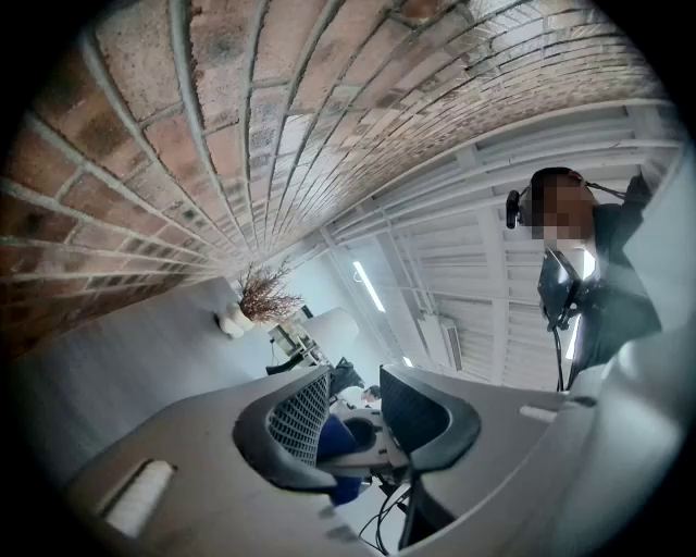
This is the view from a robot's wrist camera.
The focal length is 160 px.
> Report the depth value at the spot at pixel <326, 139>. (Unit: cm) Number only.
31.2
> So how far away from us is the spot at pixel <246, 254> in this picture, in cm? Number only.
117.0
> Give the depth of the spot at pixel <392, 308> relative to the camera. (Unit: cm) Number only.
381.7
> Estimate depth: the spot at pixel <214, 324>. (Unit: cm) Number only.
37.7
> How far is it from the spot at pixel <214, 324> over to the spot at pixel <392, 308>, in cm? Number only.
372.6
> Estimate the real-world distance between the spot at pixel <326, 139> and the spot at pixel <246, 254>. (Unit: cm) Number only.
116.8
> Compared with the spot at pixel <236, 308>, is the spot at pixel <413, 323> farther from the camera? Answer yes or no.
yes
